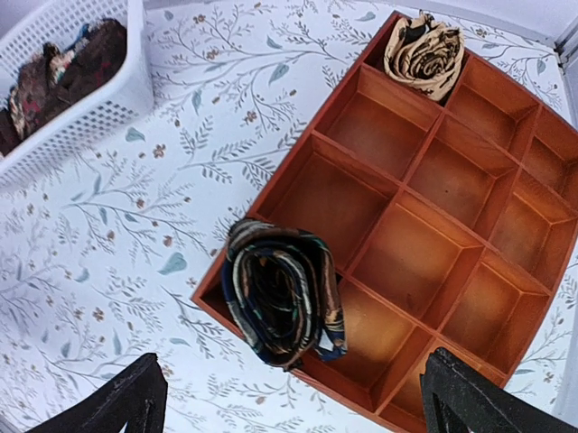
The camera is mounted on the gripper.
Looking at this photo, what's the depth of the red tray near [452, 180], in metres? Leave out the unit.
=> 0.268
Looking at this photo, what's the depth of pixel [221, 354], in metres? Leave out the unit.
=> 0.272
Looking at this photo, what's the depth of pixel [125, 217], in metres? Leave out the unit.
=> 0.306
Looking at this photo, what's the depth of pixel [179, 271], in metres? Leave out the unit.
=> 0.289
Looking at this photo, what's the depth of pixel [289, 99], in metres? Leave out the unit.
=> 0.305
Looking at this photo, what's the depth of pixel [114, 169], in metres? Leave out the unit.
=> 0.319
